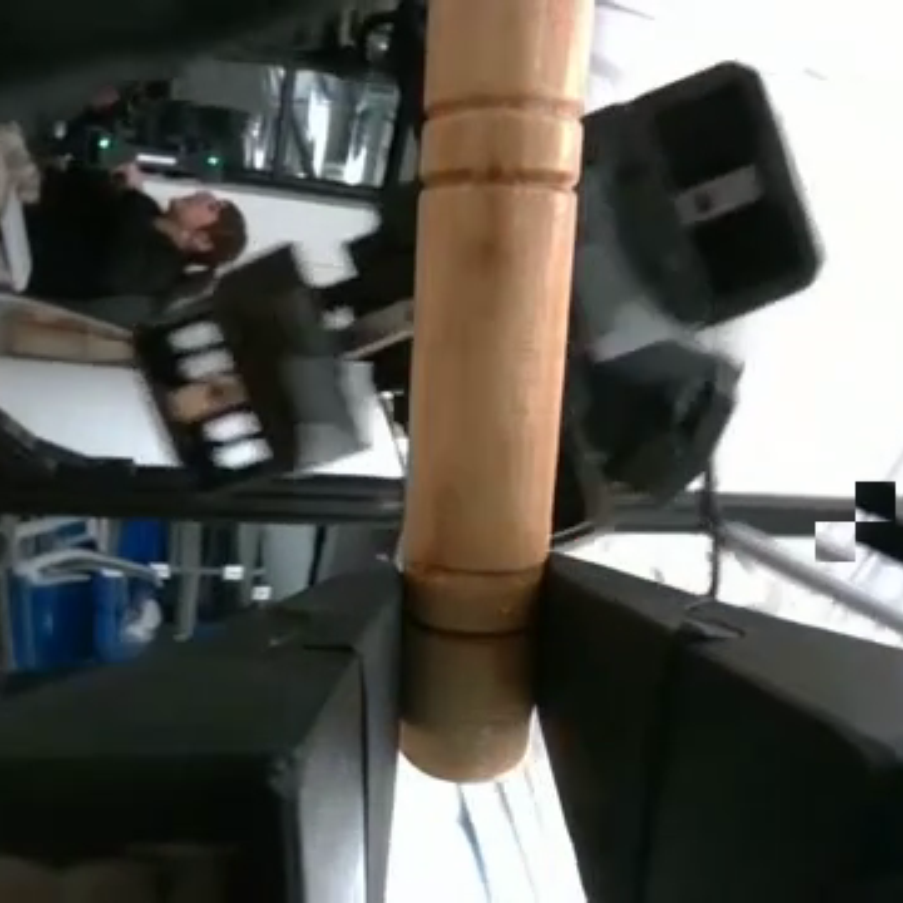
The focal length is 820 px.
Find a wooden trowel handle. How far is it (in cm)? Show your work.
Pixel: (492, 302)
Edge pixels: (411, 385), (559, 393)
Apparent span = sqrt((559 - 411)^2 + (393 - 385)^2) = 148 px
Real span: about 1.7 cm
Distance = focal length * real span / apparent span = 820 * 1.7 / 148 = 9.4 cm
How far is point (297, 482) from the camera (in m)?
0.662
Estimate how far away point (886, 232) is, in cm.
246.2
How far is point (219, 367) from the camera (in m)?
0.234
